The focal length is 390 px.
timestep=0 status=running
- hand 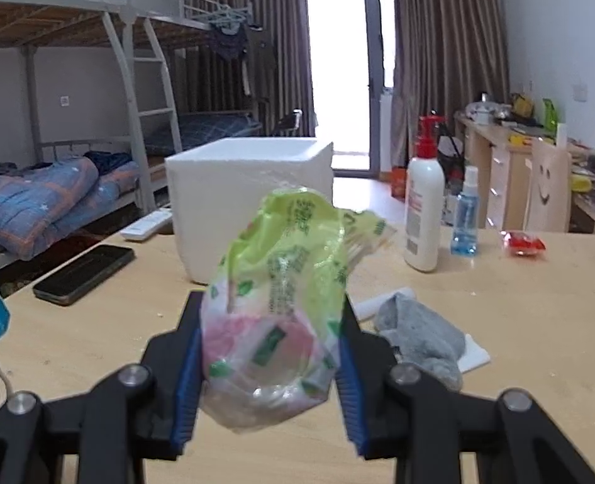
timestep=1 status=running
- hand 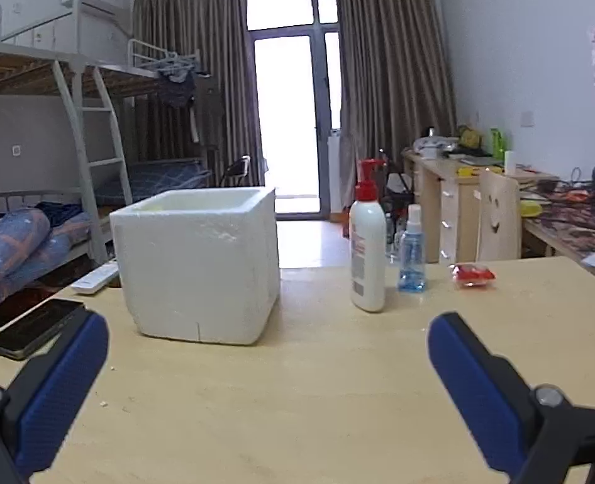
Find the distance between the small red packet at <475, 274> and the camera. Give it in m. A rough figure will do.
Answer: Approx. 0.52 metres.
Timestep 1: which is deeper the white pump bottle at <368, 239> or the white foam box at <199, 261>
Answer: The white pump bottle.
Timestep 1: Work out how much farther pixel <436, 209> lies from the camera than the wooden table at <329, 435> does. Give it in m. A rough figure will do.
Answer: Approx. 2.19 metres.
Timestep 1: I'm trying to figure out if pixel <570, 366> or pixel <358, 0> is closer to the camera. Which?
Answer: Pixel <570, 366>.
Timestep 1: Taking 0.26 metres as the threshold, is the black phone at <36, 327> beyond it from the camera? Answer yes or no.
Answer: Yes.
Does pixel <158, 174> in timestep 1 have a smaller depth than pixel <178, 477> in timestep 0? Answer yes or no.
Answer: No.
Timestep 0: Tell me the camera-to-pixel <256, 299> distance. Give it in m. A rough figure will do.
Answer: Approx. 0.10 metres.
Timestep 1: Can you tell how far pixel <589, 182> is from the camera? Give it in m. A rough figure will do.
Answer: Approx. 1.11 metres.
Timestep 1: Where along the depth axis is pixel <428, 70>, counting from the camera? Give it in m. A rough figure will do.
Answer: Approx. 3.24 metres.
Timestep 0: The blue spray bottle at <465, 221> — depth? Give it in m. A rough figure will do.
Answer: Approx. 0.50 metres.
